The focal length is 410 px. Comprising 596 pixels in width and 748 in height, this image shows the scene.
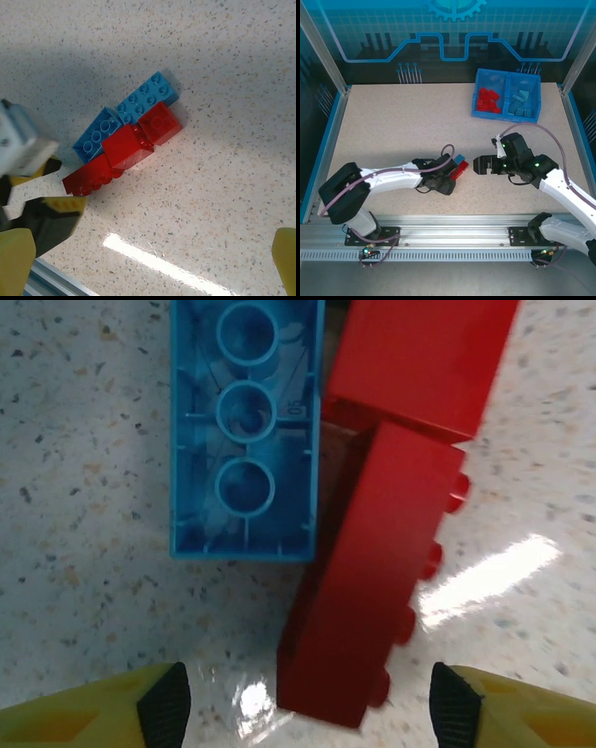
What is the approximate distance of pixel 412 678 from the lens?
119 millimetres

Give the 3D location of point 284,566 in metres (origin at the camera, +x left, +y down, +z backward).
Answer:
(0.004, 0.012, -0.114)

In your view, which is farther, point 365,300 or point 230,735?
point 230,735

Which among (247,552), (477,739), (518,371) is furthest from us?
(518,371)

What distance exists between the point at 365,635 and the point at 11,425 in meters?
0.104

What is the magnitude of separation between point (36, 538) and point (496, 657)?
13.4cm

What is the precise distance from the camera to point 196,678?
116 millimetres

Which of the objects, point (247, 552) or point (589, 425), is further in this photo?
point (589, 425)

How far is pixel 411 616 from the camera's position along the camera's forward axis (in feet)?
0.292

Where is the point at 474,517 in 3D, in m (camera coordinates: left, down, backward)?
(-0.050, -0.002, -0.115)

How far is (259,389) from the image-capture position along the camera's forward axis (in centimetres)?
8.6

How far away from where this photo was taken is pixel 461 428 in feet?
0.265

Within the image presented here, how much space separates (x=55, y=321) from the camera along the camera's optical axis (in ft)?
0.346

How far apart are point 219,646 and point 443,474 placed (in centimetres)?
7.6

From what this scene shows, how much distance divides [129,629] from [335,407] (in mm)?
81

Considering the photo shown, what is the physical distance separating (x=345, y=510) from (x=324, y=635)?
0.086ft

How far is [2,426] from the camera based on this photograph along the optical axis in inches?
4.23

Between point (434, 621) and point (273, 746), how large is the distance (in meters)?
0.060

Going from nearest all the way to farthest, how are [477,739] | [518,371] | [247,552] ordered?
[477,739] < [247,552] < [518,371]

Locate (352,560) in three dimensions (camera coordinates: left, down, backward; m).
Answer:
(-0.011, 0.007, -0.083)

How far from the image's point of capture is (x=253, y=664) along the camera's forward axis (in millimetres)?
117

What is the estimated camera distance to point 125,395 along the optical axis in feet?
0.354

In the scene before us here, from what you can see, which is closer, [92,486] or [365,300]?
[365,300]
